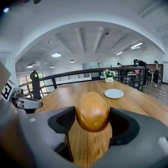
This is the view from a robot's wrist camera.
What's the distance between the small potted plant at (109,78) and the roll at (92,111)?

About 69.2 cm.

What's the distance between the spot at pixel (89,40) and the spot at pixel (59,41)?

About 249.9 cm.

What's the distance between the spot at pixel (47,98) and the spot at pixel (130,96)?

About 77.6 cm.

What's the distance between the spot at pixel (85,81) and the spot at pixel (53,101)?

About 68.9 cm.

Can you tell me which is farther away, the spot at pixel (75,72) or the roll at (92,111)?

Looks like the spot at pixel (75,72).

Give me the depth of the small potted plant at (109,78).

Somewhere near 65.3 cm.

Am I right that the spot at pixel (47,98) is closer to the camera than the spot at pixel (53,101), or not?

no

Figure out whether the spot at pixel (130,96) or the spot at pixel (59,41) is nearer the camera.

The closer one is the spot at pixel (130,96).

